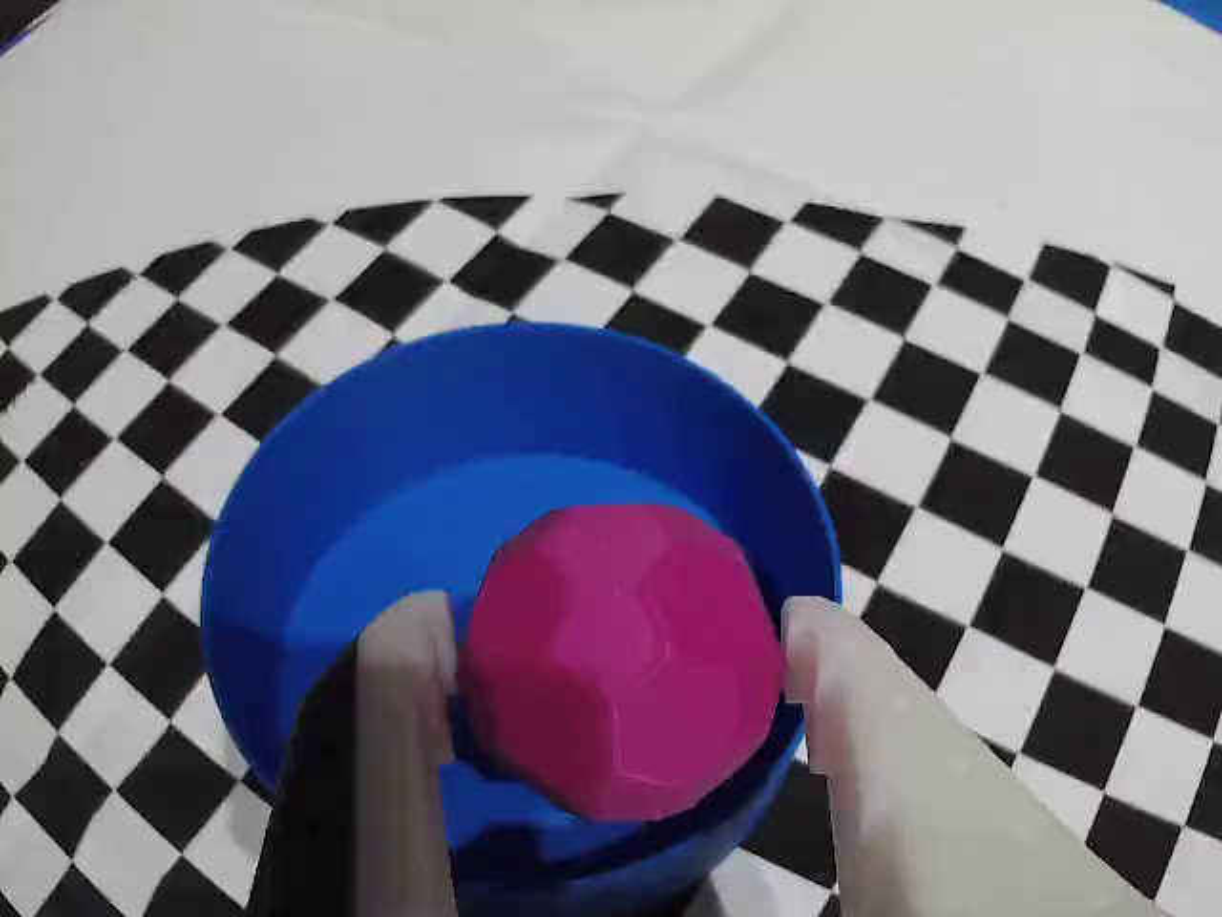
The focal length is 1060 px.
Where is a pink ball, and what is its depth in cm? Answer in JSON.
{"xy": [625, 660], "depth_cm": 10.8}
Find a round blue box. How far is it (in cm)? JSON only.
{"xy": [346, 461], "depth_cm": 19.1}
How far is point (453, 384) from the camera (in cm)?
19.4
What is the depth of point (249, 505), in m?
0.167
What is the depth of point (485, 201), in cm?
26.2
